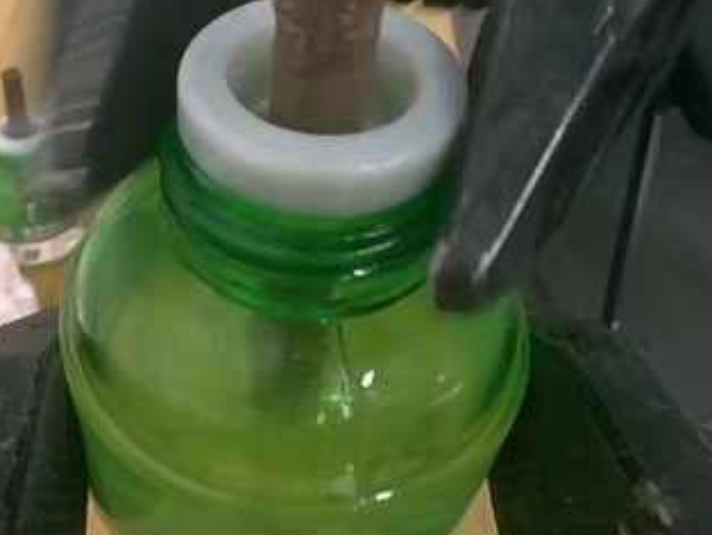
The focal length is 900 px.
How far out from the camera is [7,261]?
0.289 metres

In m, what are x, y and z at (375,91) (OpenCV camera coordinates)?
(0.001, -0.013, 0.067)

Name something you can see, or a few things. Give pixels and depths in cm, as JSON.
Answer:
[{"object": "green translucent plastic liquid bottle", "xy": [300, 502], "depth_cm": 7.1}, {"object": "white collar", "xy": [320, 171], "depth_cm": 6.0}]

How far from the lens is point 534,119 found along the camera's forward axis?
6.9 centimetres

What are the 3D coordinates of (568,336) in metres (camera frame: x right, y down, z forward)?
(0.017, 0.006, 0.079)

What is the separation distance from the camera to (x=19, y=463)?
0.064m

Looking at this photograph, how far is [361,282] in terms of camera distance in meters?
0.067

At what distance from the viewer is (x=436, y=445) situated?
2.92 inches

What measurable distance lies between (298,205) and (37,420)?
28 millimetres

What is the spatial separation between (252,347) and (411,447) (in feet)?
0.050

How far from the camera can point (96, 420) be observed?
0.240 ft

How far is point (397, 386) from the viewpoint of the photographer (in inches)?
2.80

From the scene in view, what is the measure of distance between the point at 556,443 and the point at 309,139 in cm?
3.4

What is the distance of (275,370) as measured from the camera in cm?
6.9

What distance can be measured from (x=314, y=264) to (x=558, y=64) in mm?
24
